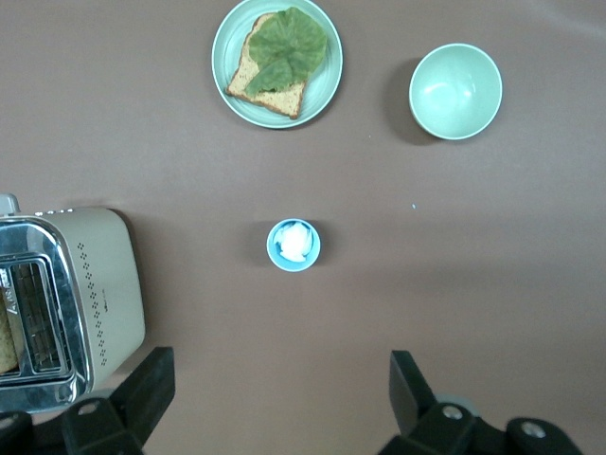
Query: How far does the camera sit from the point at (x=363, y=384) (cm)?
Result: Roughly 64.7 centimeters
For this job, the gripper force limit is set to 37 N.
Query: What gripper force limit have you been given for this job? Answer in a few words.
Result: 37 N
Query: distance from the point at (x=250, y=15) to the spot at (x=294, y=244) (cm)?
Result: Roughly 36.1 centimeters
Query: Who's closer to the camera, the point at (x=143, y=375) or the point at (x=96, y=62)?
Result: The point at (x=143, y=375)
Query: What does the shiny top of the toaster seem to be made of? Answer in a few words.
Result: Polished metal
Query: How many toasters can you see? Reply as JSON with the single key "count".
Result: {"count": 1}
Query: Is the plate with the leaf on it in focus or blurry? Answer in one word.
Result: Focused
